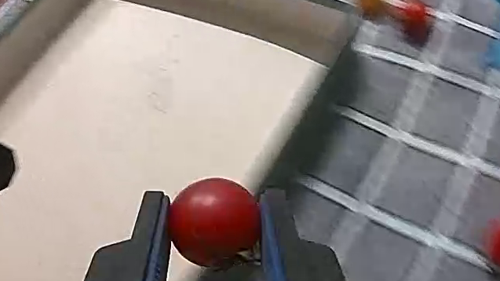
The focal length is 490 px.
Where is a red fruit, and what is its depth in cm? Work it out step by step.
Position in the image: (212, 220)
Endpoints: (192, 183), (235, 258)
Apparent size = √((235 - 192)² + (258 - 183)²) = 86 px
Real size ≈ 2.1 cm
Depth = focal length · real size / apparent size = 490 · 2.1 / 86 = 12.0 cm
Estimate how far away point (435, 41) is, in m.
0.249
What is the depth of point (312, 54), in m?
0.264
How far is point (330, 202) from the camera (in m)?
0.214
